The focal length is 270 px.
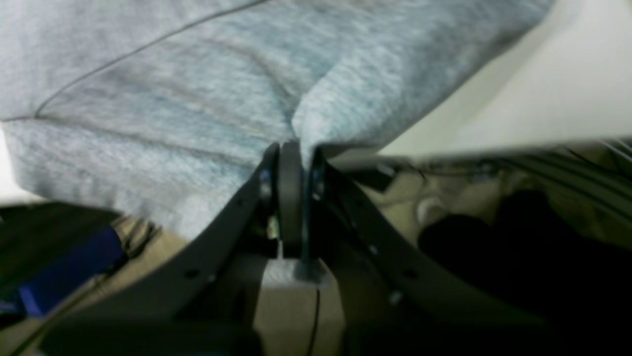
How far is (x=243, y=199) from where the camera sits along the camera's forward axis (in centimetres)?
8.5

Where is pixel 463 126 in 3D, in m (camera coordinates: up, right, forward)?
(0.020, 0.058, 0.106)

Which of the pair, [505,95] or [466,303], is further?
[505,95]

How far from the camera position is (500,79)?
0.326 feet

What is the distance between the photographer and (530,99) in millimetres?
101

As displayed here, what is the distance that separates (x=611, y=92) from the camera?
0.325 ft

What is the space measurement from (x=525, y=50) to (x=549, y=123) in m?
0.030

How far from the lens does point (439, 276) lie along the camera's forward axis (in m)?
0.057

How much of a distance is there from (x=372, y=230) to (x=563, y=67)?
0.096m

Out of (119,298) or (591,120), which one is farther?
(591,120)

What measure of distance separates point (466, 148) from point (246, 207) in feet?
0.290

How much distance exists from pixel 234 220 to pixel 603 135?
0.467ft

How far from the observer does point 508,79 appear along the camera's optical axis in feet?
0.325

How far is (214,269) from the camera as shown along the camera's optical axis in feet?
0.192

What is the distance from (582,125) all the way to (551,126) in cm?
1.2

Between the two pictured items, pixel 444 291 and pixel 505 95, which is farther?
pixel 505 95

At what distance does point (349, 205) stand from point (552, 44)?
93 millimetres

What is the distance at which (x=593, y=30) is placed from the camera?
3.63 inches

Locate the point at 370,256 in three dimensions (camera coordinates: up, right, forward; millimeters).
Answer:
(-18, 13, 63)

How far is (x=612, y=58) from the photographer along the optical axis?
9.5cm

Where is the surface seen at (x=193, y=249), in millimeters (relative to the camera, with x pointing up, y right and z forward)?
(-17, -29, 64)
